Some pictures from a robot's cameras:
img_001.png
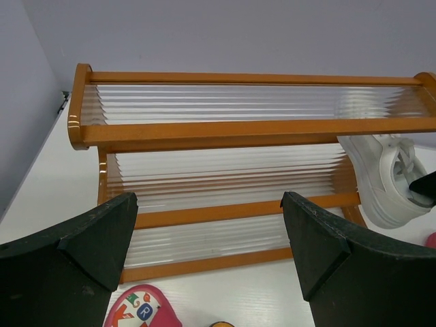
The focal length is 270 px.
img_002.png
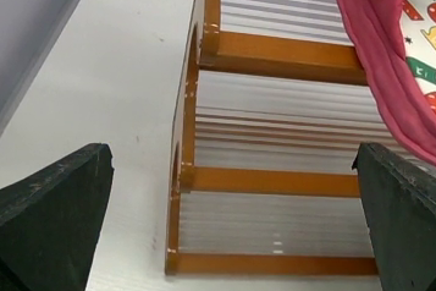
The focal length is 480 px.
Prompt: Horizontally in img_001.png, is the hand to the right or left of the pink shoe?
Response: right

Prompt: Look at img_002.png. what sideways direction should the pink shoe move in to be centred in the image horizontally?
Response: left

